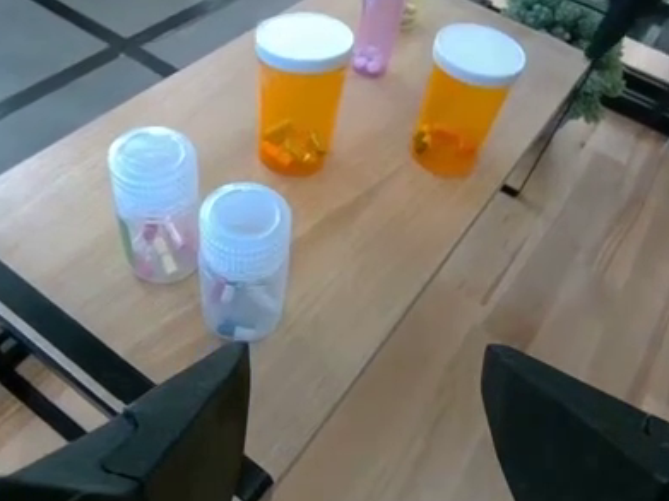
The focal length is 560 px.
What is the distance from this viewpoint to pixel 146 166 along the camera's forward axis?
21.3 centimetres

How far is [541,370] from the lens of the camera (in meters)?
0.091

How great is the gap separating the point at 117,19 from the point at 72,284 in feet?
7.617

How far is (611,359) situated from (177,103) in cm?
36.9

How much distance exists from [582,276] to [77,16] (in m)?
2.320

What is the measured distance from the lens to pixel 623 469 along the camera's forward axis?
0.064 m

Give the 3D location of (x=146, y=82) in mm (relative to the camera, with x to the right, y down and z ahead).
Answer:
(-671, -595, 1984)

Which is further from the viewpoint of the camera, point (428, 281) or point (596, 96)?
point (596, 96)

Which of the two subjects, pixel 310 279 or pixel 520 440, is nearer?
pixel 520 440

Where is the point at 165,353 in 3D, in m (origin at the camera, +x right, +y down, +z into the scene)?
(-0.069, 0.042, 0.223)

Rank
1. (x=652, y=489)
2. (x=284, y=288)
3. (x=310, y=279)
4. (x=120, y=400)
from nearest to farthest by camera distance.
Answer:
(x=652, y=489)
(x=120, y=400)
(x=284, y=288)
(x=310, y=279)

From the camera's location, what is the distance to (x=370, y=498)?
344mm

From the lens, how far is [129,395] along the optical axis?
0.579 feet

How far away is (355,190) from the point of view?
299 mm

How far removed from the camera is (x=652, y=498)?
59mm

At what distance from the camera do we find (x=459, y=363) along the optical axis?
0.412 meters

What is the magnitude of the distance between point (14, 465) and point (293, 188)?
0.238 m

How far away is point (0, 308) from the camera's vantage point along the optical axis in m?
0.197

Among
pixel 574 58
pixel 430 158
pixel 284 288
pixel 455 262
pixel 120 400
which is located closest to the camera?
pixel 120 400

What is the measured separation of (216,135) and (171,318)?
11.9 cm

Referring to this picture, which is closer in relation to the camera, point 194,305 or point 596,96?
point 194,305

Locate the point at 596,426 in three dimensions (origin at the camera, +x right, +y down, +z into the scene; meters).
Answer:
(0.034, 0.023, 0.070)

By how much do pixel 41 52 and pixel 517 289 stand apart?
83.64 inches
